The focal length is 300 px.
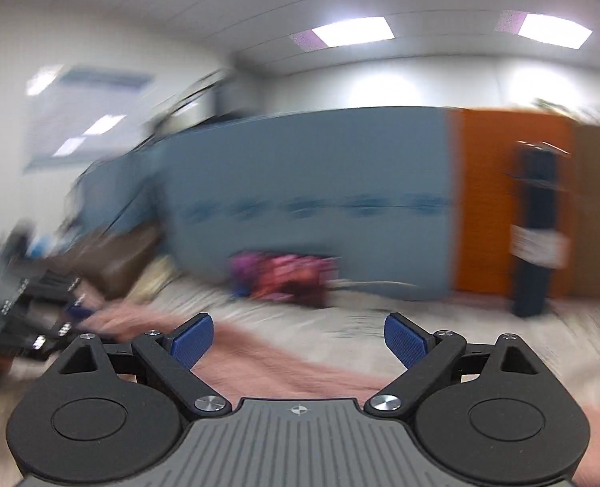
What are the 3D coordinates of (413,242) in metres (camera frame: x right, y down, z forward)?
(0.152, -0.001, 0.377)

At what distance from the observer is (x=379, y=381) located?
0.663ft

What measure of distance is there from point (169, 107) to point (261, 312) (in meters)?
0.476

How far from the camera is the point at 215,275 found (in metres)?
0.468

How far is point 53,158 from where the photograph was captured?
1562 millimetres

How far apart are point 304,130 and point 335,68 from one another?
13.430 ft

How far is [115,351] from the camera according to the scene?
0.249ft

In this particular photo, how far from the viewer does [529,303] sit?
11.21 inches

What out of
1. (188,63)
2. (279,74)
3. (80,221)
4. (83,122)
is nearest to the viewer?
(80,221)

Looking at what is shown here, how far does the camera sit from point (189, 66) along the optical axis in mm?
2625

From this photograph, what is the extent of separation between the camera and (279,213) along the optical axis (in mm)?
421

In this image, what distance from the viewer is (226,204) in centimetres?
44.2

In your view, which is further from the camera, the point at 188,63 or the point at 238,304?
the point at 188,63

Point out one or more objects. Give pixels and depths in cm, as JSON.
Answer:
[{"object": "sweater", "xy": [275, 363], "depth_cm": 23.2}]

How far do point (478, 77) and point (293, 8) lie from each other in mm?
2435

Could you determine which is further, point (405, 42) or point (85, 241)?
point (405, 42)

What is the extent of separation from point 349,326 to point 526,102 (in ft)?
13.275

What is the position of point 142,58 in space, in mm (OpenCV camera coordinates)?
(-1470, -1726, 2091)
